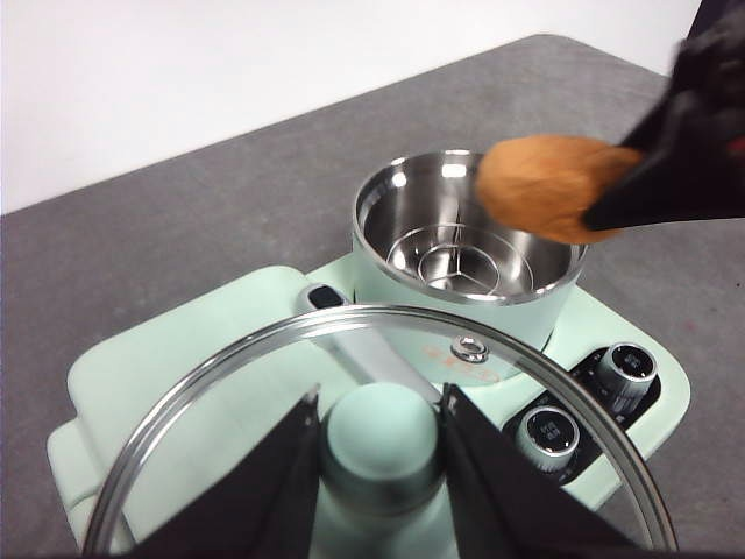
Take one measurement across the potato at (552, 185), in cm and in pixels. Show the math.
Real size: about 4.8 cm
Edges: (538, 235), (566, 137)
Size in the image = sqrt((566 - 538)^2 + (235 - 137)^2) = 102 px
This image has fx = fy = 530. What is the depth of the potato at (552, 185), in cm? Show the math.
Distance = focal length * real size / size in the image = 530 * 4.8 / 102 = 24.9 cm
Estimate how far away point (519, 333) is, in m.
0.329
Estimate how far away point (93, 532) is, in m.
0.144
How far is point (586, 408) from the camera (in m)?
0.178
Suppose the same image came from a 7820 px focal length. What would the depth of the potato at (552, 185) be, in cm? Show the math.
Distance = focal length * real size / size in the image = 7820 * 4.8 / 102 = 368.0 cm
